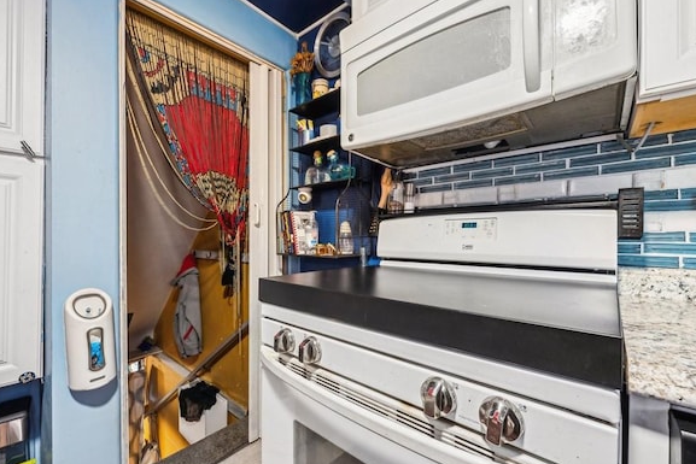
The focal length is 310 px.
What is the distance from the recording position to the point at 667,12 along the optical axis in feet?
2.07

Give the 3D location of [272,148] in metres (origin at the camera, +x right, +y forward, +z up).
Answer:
(-0.42, 1.74, 0.46)

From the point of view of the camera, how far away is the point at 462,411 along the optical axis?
1.69 ft

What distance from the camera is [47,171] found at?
1.07 m

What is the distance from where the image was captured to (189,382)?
97.8 inches

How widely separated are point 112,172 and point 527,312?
1406mm

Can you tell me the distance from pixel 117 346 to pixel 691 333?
1628 millimetres

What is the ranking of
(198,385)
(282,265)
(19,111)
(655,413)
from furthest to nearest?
(198,385), (282,265), (19,111), (655,413)

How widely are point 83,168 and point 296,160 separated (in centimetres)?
100

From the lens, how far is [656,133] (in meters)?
0.88

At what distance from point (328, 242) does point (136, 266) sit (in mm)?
1659

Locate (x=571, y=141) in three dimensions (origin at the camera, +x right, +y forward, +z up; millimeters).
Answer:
(743, 1030, 301)

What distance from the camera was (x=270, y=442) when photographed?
2.88 feet

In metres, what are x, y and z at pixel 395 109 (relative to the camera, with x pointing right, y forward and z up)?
(0.16, 1.05, 0.41)

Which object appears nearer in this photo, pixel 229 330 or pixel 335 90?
pixel 335 90

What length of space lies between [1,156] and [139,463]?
6.42ft

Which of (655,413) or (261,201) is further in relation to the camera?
(261,201)

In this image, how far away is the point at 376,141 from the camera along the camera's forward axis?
110cm

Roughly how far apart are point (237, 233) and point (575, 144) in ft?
5.58

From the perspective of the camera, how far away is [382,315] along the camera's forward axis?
62 cm

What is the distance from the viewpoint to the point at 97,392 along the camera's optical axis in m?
1.13

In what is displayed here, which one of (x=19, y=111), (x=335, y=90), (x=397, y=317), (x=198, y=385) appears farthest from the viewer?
(x=198, y=385)

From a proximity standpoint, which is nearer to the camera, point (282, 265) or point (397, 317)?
point (397, 317)
